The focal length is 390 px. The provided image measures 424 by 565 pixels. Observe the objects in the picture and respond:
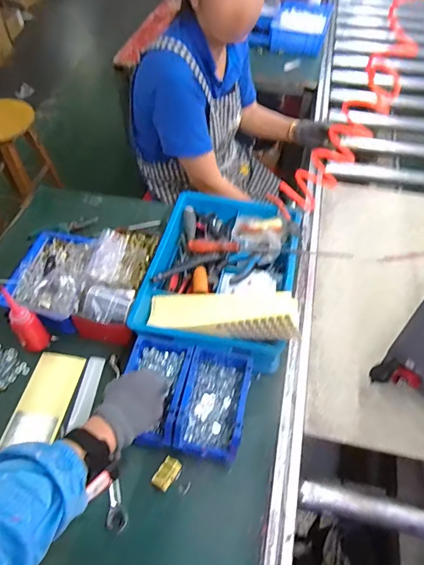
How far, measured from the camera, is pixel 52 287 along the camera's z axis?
751 mm

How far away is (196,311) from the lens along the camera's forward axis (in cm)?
76.6

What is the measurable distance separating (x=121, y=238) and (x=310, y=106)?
1.026 m

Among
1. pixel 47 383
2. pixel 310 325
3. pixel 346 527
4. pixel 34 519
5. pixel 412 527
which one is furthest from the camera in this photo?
pixel 346 527

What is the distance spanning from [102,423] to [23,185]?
4.167ft

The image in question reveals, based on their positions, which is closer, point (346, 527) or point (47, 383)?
point (47, 383)

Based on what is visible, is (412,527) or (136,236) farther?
(136,236)

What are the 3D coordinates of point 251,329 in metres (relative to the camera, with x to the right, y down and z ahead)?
(0.063, 0.076, 0.634)

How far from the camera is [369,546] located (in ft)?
2.907

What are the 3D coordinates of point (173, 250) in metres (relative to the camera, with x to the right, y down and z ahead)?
(-0.084, -0.070, 0.864)

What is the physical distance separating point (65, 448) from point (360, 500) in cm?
46.9

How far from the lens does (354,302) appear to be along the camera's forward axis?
84.7 centimetres

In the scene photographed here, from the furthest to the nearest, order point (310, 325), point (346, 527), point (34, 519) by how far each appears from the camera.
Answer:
point (346, 527)
point (310, 325)
point (34, 519)

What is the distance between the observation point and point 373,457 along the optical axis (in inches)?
47.55

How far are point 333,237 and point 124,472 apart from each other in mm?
689

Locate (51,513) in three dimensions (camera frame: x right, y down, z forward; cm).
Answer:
(-16.6, 24.0, 40.7)

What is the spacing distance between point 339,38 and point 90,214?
1.692 metres

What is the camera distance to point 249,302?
765mm

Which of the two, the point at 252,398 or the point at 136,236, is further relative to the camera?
the point at 136,236

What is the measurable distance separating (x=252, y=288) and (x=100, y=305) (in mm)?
290

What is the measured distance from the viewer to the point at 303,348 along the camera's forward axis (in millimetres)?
775

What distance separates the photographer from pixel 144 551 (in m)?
0.551

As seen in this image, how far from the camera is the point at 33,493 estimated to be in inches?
15.35
